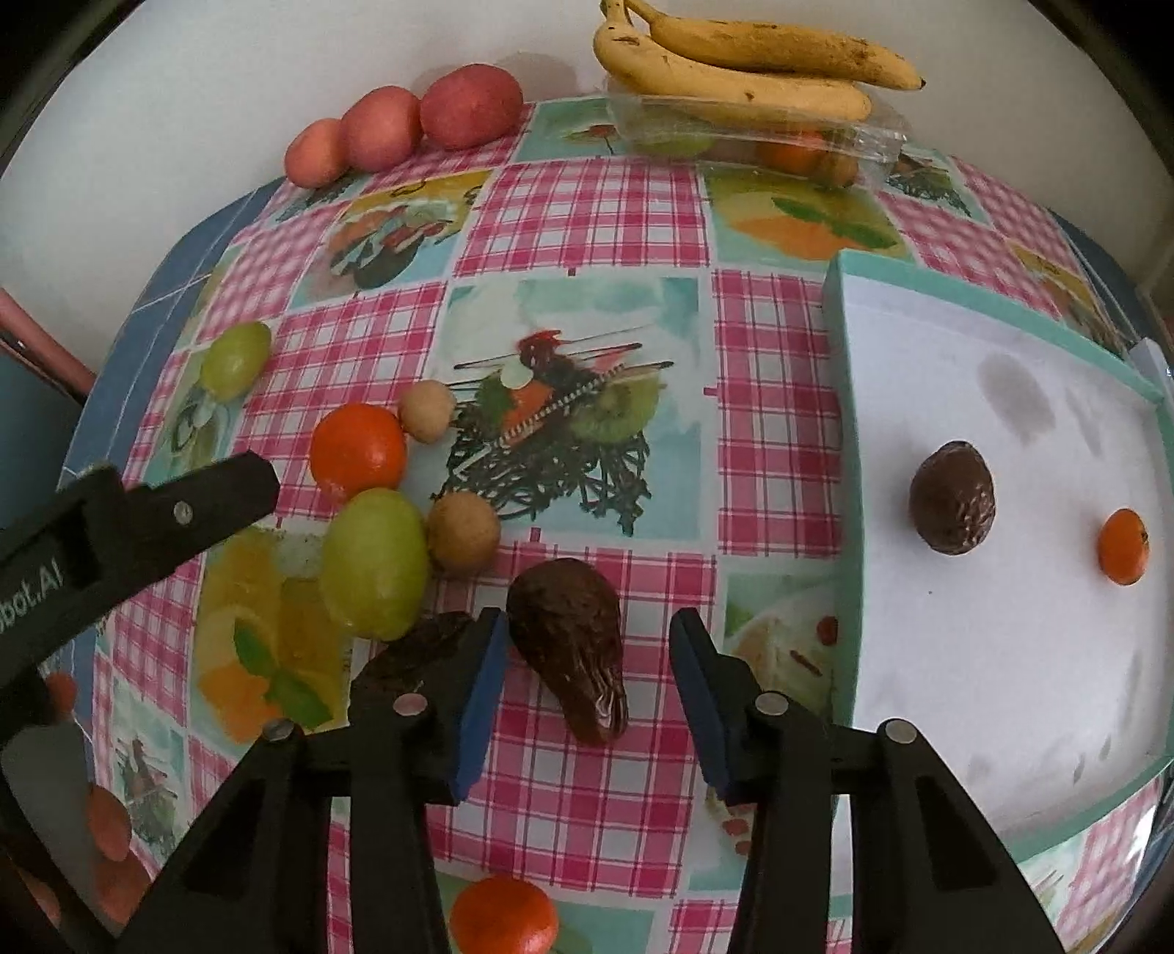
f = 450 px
In the wrist camera's frame, what's the left/right, up/down and forward/back translation from the small round brown fruit at (462, 521) to the wrinkled dark brown pear-shaped fruit at (564, 610)?
A. left by 1.3 inches, up by 0.9 inches, back by 0.8 inches B. right by 1.3 inches, down by 0.9 inches, back by 0.8 inches C. right by 1.3 inches, up by 0.9 inches, back by 0.8 inches D. left by 1.3 inches, down by 0.9 inches, back by 0.8 inches
=> B
Is the small round brown fruit at (462, 521) broader than 2 inches?
A. Yes B. No
=> B
In terms of width, is the wrinkled dark brown pear-shaped fruit at (564, 610) larger than 1.7 inches?
A. No B. Yes
=> A
